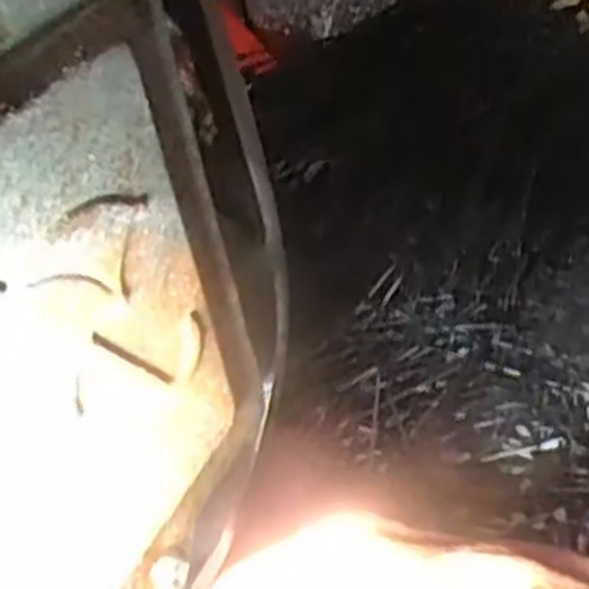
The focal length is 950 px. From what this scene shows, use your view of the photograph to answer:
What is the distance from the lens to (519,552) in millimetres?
236

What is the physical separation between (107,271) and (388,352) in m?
0.26

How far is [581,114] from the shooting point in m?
0.53

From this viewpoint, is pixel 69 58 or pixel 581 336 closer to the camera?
pixel 69 58

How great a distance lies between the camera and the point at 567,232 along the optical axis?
0.43 metres

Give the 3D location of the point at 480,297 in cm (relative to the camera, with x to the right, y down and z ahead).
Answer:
(8.3, 0.1, 41.7)

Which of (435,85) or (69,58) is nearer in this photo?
(69,58)

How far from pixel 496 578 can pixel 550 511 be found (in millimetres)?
137

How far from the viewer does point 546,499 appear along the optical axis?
1.195 feet

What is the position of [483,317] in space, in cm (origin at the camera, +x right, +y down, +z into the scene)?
(8.3, 1.0, 41.1)

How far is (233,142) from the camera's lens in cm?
23.4

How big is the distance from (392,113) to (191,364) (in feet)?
1.36

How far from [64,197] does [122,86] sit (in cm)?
2.1

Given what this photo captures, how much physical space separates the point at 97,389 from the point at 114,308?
0.045ft

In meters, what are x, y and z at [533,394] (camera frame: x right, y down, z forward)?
(0.099, 0.042, 0.392)

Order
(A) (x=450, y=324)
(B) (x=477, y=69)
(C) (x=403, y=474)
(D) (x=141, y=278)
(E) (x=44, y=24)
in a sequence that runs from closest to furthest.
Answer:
(E) (x=44, y=24)
(D) (x=141, y=278)
(C) (x=403, y=474)
(A) (x=450, y=324)
(B) (x=477, y=69)

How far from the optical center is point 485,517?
14.34 inches

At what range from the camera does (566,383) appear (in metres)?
0.40

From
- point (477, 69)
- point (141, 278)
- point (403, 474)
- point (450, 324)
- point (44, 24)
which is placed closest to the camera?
point (44, 24)

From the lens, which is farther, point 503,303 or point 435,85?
point 435,85

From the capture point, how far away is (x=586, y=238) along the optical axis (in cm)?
43.1

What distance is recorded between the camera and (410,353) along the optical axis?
405 millimetres
